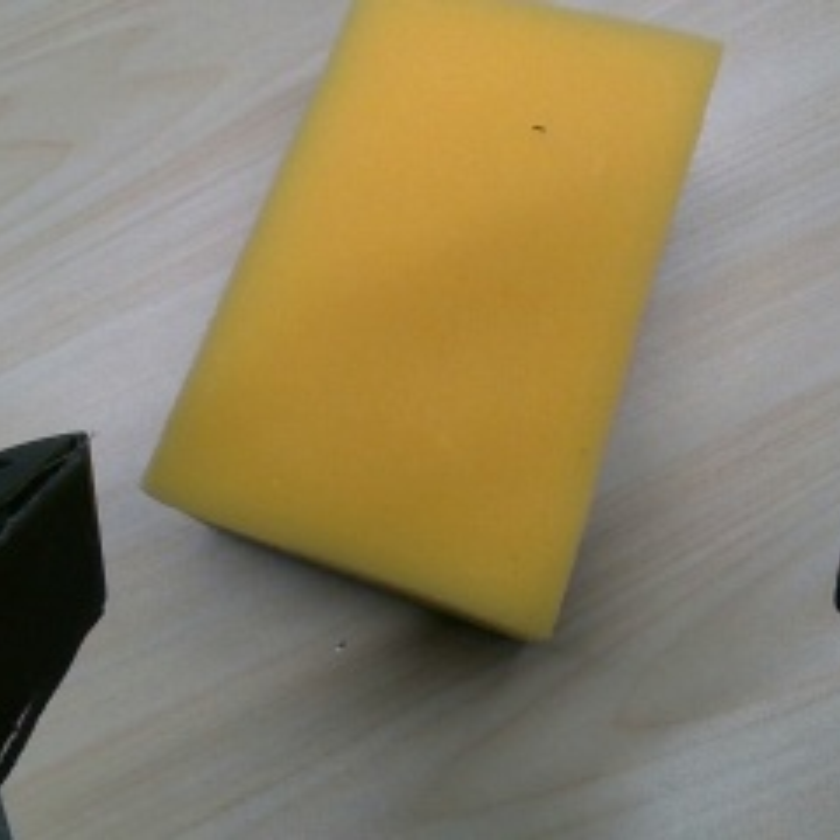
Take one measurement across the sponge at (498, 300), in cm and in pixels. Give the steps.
Actual span ≈ 6.7 cm
Edge pixels: (257, 220), (633, 345)
Span in pixels = √((633 − 257)² + (345 − 220)²) = 396 px
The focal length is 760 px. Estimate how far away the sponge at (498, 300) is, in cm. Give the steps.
Depth = focal length × actual span ÷ span in pixels = 760 × 6.7 ÷ 396 = 12.9 cm
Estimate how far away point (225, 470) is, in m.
0.122
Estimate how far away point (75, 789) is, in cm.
14.7
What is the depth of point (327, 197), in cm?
13.2
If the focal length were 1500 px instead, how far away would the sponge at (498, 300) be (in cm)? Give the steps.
Depth = focal length × actual span ÷ span in pixels = 1500 × 6.7 ÷ 396 = 25.4 cm
